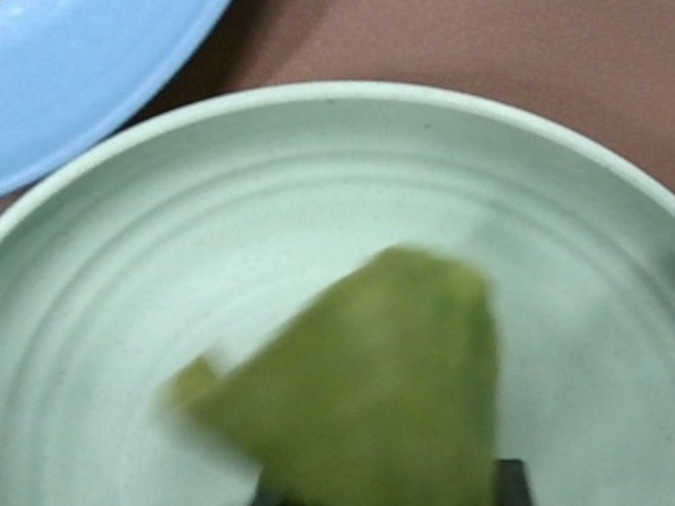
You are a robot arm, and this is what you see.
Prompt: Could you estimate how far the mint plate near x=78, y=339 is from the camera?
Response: The camera is 16.2 centimeters from the mint plate near x=78, y=339.

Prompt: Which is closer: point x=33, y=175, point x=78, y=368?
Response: Point x=33, y=175 is closer to the camera.

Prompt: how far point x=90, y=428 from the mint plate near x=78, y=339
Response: Estimated: 2.1 centimeters.

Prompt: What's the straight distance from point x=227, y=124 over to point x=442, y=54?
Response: Around 4.6 centimeters.

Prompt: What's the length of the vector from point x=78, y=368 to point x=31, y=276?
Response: About 2.4 centimeters.

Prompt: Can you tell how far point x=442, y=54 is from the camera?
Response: It's 14.9 centimeters away.

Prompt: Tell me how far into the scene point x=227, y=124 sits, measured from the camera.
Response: Around 13.6 centimeters.

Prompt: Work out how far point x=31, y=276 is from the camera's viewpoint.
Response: The camera is 15.1 centimeters from point x=31, y=276.

